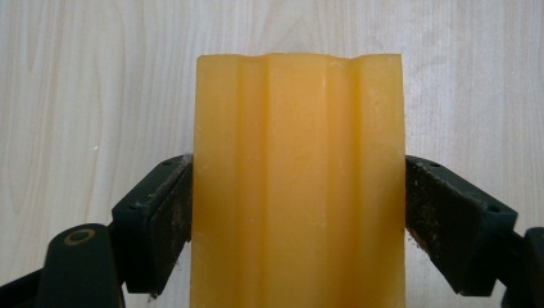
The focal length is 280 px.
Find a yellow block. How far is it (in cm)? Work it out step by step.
Position in the image: (299, 188)
Opposite edges: (194, 180), (403, 180)
Span in pixels = 403 − 194 = 209 px
Physical span ≈ 5.9 cm
Distance from the camera = focal length × physical span ÷ span in pixels = 280 × 5.9 ÷ 209 = 7.9 cm
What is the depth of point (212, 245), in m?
0.078
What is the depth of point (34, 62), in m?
0.194
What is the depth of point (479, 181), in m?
0.170
